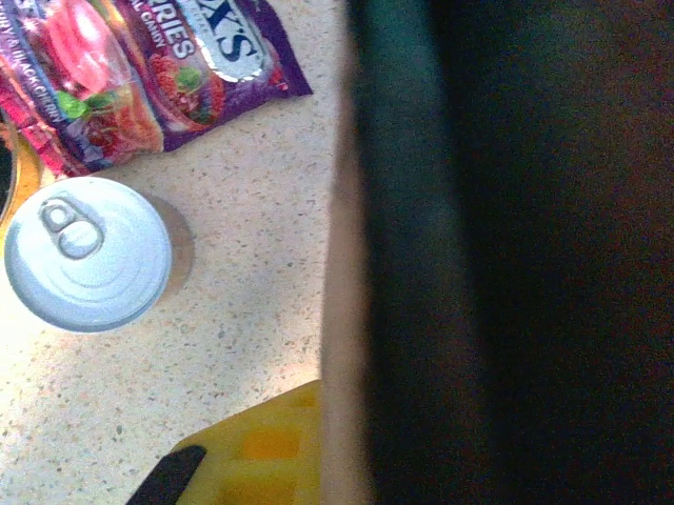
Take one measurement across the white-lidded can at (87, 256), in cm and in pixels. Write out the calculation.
Real span ≈ 7.4 cm
Endpoints: (87, 177), (87, 331)
Span in the image = 331 − 177 = 154 px
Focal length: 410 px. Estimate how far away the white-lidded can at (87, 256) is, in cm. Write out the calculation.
Depth = focal length × real span ÷ span in the image = 410 × 7.4 ÷ 154 = 19.7 cm
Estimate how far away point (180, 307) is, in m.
0.260
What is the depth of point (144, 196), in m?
0.254
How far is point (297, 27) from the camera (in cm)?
27.0
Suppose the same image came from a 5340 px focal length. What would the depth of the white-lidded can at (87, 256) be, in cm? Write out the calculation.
Depth = focal length × real span ÷ span in the image = 5340 × 7.4 ÷ 154 = 256.6 cm
